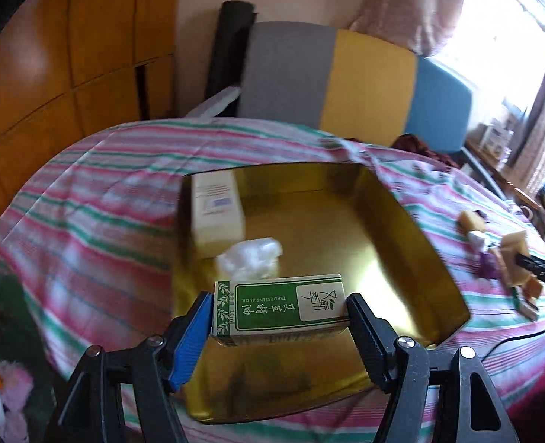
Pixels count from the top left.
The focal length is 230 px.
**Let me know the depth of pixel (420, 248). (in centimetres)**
I'd estimate 23.9 centimetres.

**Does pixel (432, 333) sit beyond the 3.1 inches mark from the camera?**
Yes

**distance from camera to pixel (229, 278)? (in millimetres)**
About 200 millimetres.

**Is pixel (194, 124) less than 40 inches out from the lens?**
Yes

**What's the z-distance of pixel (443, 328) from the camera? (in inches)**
The depth is 7.4 inches.

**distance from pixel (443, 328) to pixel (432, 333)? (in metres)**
I get 0.016 metres.

